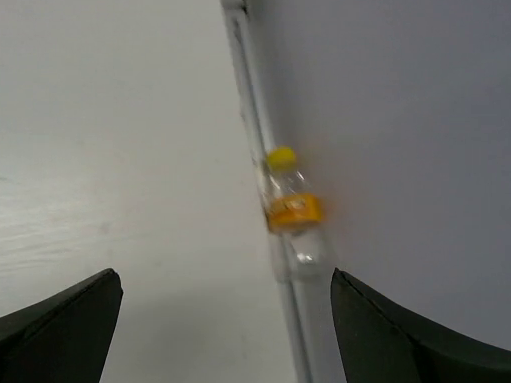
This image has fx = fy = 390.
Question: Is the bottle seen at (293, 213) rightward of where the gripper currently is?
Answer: Yes.

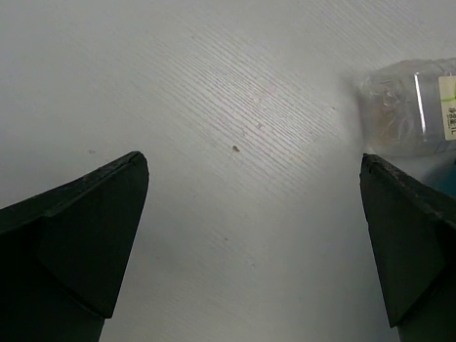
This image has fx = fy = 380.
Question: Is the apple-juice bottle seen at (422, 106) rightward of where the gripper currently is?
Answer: Yes.

